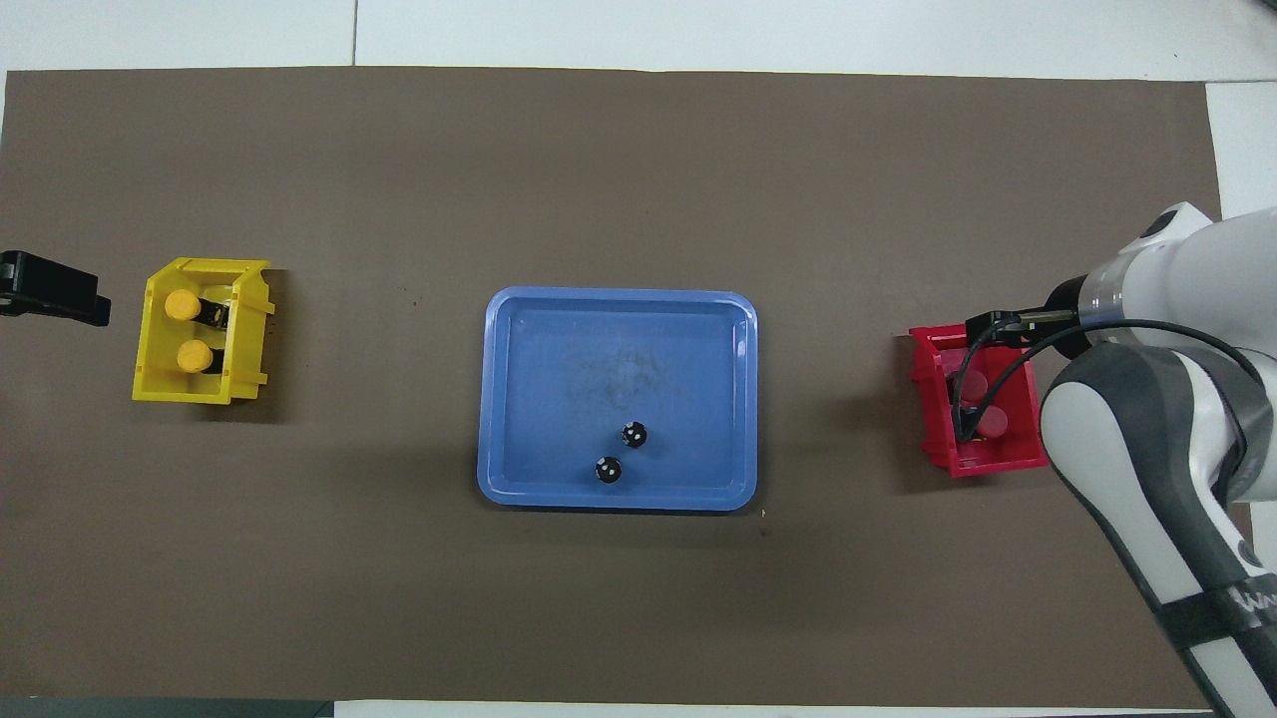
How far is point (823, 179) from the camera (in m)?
0.88
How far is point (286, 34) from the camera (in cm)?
91.1
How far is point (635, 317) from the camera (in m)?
0.86
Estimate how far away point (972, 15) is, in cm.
91.2
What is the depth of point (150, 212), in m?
0.89
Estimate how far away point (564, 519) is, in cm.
83.9
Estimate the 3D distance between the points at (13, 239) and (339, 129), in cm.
44.3
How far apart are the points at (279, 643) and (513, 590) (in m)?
0.28
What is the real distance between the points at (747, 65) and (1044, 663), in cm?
83.0
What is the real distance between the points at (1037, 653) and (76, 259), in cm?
129.2
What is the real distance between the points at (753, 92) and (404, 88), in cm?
45.6
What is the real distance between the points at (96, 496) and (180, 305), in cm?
27.8
